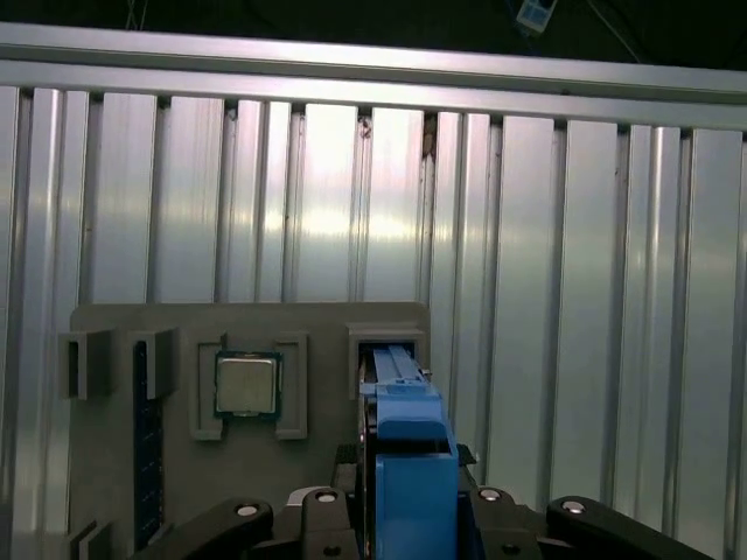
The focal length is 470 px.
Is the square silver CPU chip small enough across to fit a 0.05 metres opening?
yes
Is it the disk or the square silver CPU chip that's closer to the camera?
disk
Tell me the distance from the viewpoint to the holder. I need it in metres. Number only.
0.254
